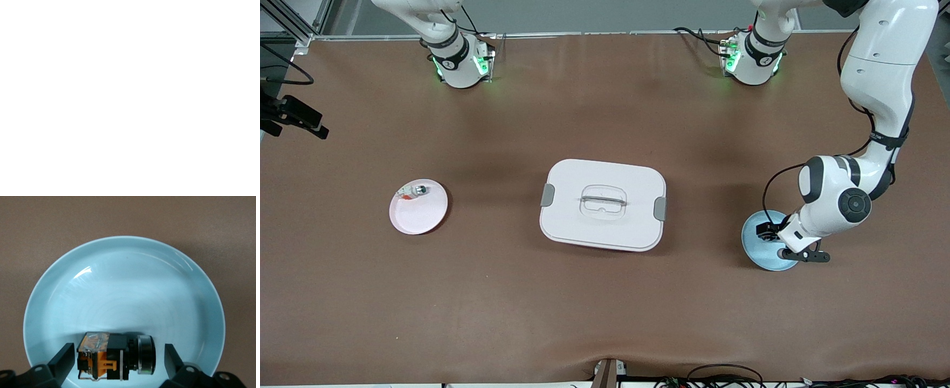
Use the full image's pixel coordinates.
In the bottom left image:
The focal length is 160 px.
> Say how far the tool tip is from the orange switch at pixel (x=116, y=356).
36 millimetres
